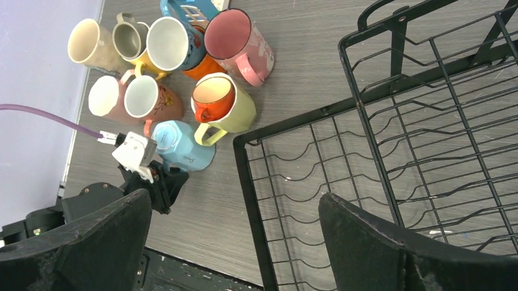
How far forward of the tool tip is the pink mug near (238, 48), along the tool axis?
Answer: 33.9 cm
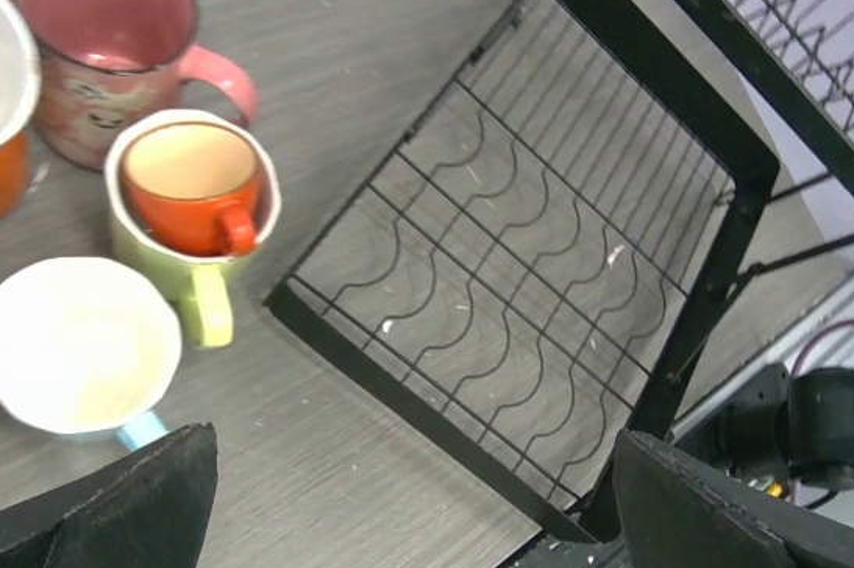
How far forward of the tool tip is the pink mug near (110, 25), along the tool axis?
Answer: 31.5 cm
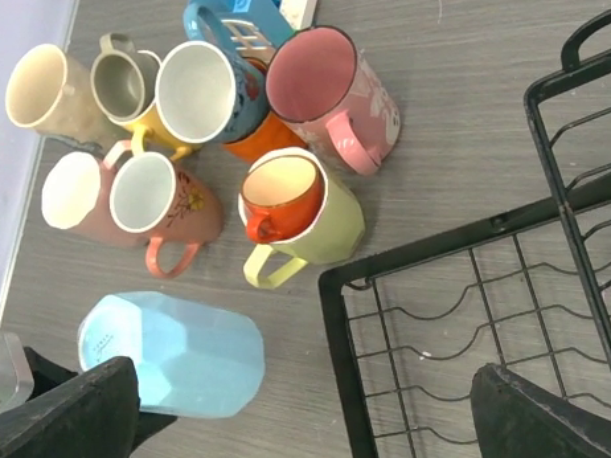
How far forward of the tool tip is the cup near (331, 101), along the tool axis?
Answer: 33.7 cm
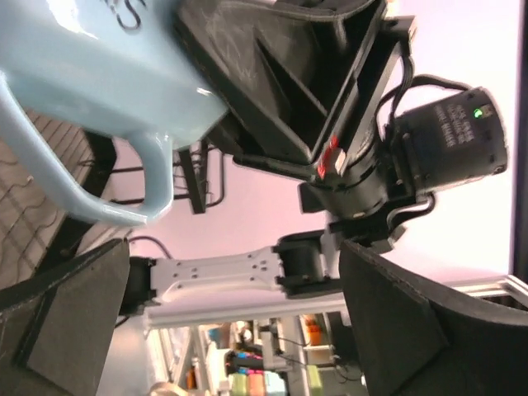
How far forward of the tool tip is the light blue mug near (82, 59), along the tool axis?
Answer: 0.9 cm
